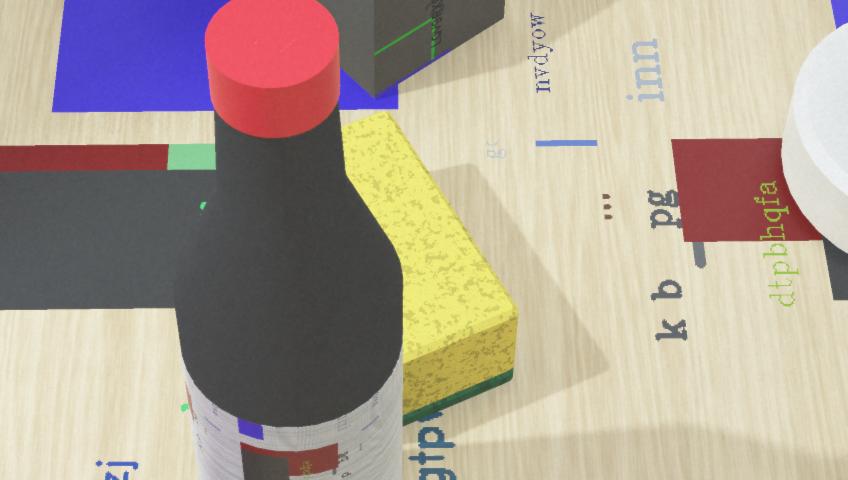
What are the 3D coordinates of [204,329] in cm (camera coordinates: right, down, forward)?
(-5.5, 2.3, 51.5)

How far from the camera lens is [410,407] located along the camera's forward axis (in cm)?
66.0

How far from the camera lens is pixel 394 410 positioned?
0.560 meters

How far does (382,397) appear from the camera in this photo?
1.785 feet

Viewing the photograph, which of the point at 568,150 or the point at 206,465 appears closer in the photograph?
the point at 206,465

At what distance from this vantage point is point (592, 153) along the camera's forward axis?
74.0 cm

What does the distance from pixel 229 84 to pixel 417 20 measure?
0.293 m

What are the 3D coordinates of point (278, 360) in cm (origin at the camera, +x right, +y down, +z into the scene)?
(-3.6, 3.0, 51.1)

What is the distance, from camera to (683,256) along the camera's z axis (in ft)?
2.335

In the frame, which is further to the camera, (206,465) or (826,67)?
(826,67)

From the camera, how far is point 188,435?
2.182 feet

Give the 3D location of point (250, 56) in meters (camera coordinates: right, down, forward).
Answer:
(-0.039, -0.041, 0.455)

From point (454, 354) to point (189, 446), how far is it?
3.63 inches

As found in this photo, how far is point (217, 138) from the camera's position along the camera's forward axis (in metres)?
0.478

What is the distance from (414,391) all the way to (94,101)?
0.600 ft

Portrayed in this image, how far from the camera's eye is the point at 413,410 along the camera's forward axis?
662 mm

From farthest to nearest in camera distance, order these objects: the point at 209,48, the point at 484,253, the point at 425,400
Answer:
1. the point at 484,253
2. the point at 425,400
3. the point at 209,48

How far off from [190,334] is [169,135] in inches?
9.14

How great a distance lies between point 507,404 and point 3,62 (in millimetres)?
237

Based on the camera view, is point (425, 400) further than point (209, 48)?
Yes

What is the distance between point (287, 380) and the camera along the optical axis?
51.5 centimetres

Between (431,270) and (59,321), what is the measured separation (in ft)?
0.432

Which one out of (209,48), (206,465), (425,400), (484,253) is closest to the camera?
(209,48)
